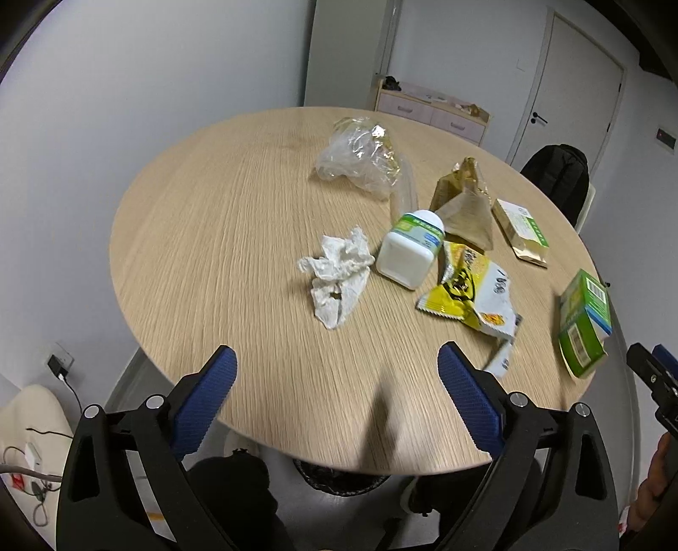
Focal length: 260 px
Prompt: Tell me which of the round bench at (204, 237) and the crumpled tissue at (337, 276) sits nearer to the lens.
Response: The crumpled tissue.

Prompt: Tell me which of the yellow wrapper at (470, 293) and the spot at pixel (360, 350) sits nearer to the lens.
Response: The spot at pixel (360, 350).

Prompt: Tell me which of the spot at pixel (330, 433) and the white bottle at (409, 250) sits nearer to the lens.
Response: The spot at pixel (330, 433).

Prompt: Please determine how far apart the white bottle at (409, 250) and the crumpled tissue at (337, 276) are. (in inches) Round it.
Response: 2 in.

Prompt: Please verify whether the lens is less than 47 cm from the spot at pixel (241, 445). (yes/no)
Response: No.

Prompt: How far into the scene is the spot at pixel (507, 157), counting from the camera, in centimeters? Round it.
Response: 180 cm.

